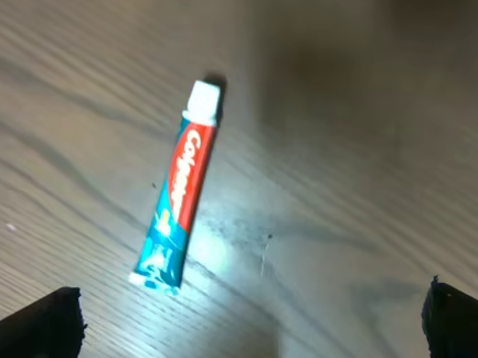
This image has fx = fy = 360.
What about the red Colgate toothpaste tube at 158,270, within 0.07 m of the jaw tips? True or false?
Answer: false
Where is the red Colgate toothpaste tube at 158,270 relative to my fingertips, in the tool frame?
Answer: left by 0.059 m / down by 0.091 m / forward by 0.120 m
